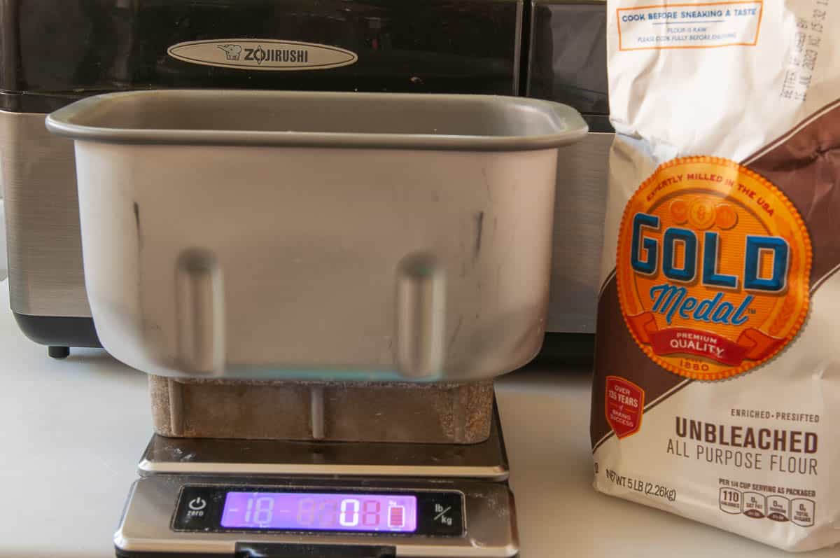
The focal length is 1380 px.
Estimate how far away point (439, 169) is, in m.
0.589
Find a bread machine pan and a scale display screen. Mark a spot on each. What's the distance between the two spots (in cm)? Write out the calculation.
Bread machine pan: pixel (316, 229), depth ≈ 59.8 cm
Scale display screen: pixel (320, 512), depth ≈ 62.8 cm
Gap in the image plane ≈ 12.7 cm
Depth gap = 62.8 - 59.8 = 3.0 cm
Total distance = √(gap in the image plane² + depth gap²) = √(12.7² + 3.0²) = 13.0 cm
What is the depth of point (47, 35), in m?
0.734
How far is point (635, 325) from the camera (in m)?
0.659
